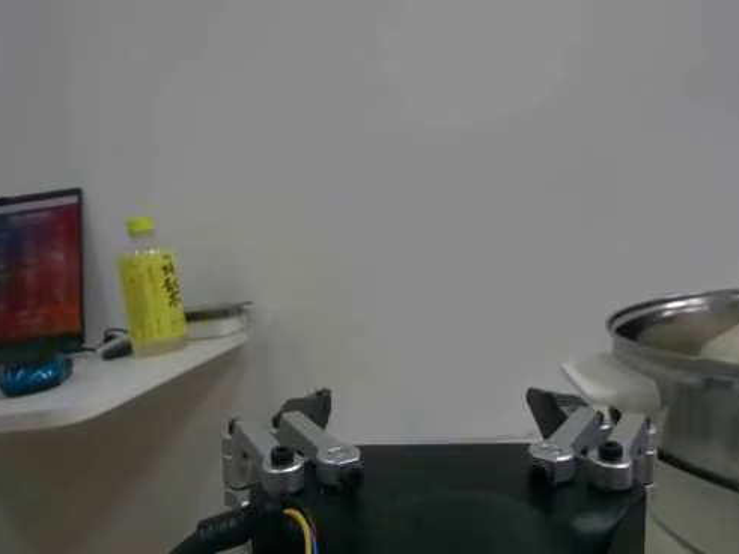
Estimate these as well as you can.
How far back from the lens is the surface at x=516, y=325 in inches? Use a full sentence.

The surface at x=516, y=325 lies at roughly 26.9 inches from the camera.

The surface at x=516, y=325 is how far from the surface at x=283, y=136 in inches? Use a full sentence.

The distance of the surface at x=283, y=136 from the surface at x=516, y=325 is about 16.8 inches.

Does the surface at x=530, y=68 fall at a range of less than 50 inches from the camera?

yes

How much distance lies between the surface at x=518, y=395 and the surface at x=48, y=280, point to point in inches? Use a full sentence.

The surface at x=518, y=395 and the surface at x=48, y=280 sit about 27.9 inches from each other.

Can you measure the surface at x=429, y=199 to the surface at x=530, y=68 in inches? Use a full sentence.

As the crow flies, the surface at x=429, y=199 to the surface at x=530, y=68 is 8.6 inches.

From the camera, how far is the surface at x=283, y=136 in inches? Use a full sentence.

In this image, the depth of the surface at x=283, y=136 is roughly 28.2 inches.

